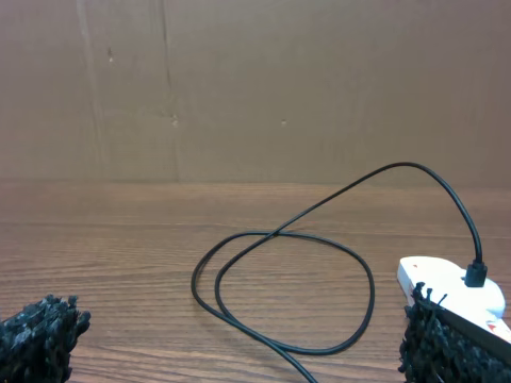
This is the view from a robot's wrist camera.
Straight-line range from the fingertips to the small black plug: 10.9 in.
